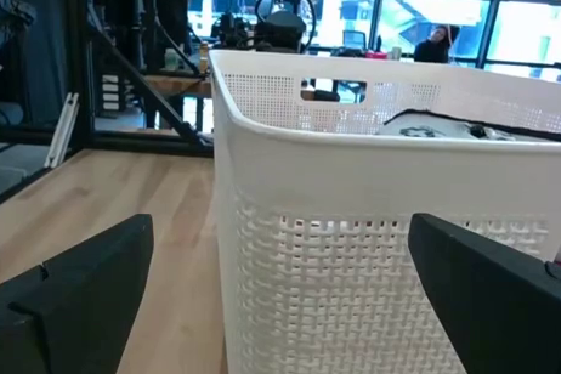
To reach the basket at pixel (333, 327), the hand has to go right.
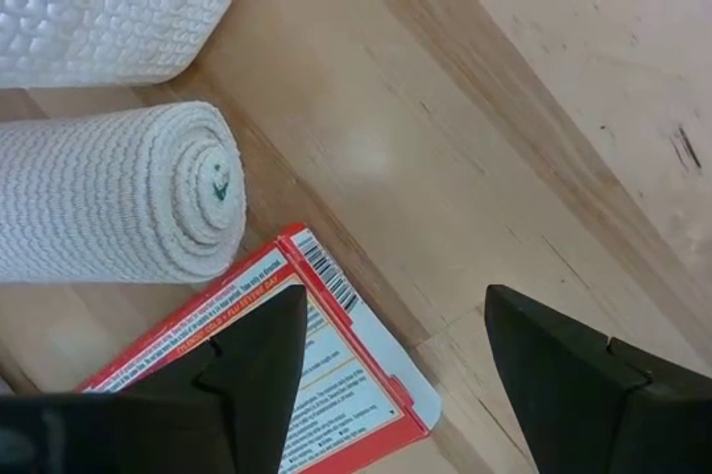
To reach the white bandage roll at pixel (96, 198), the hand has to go left.
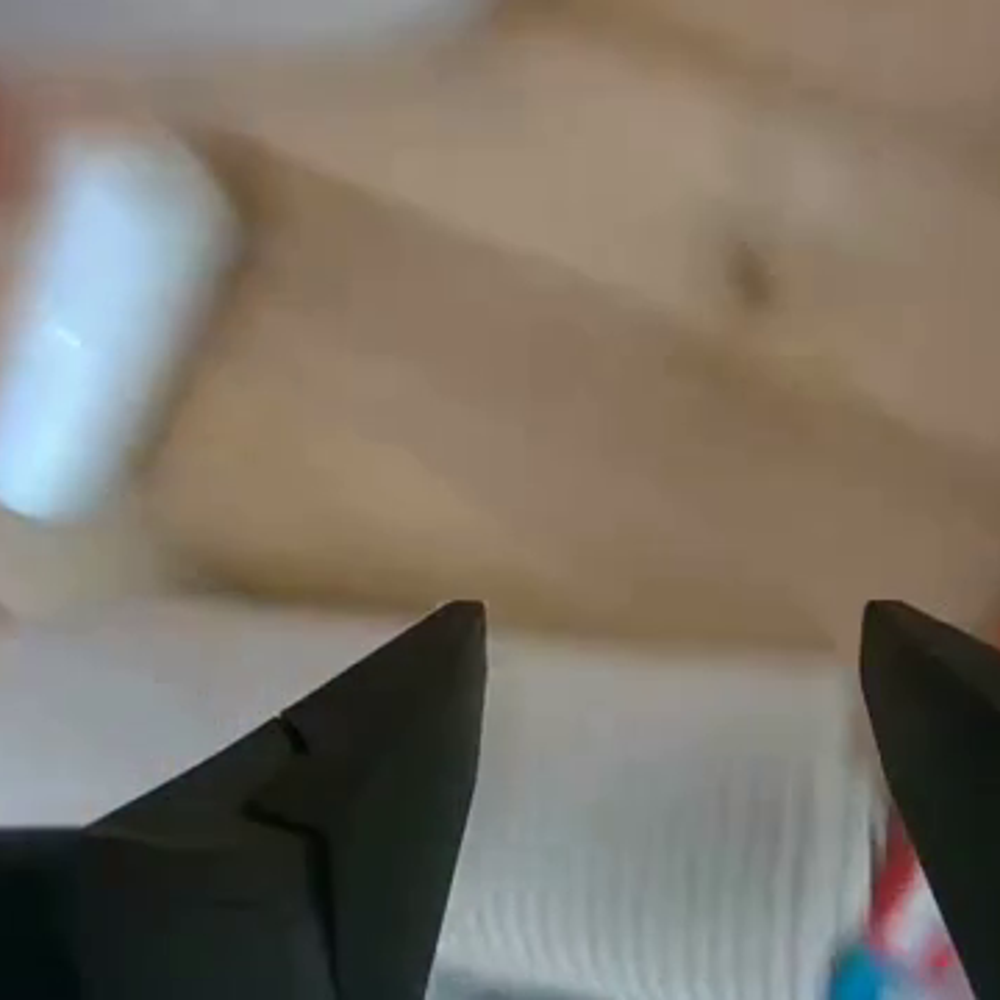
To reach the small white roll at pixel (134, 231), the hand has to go left.
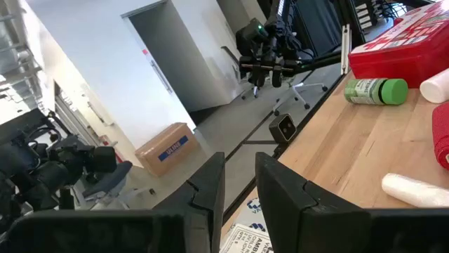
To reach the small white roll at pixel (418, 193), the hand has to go right.
